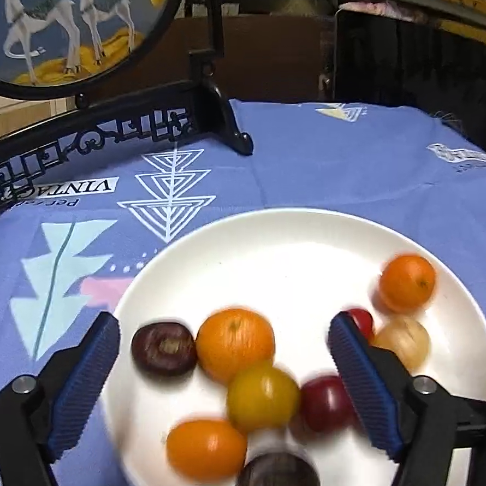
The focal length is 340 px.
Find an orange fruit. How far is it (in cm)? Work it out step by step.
Location: (235, 339)
Edge pixels: (198, 360), (269, 323)
Span in the image = sqrt((269 - 198)**2 + (360 - 323)**2) = 80 px
Actual span ~ 4.5 cm
Distance = focal length * actual span / span in the image = 340 * 4.5 / 80 = 19.1 cm
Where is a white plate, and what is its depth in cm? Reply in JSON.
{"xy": [290, 265], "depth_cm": 26.3}
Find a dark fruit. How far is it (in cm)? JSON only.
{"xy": [163, 346], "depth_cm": 18.6}
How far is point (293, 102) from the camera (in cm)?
109.9
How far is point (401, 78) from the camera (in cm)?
97.3
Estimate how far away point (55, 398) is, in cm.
6.9
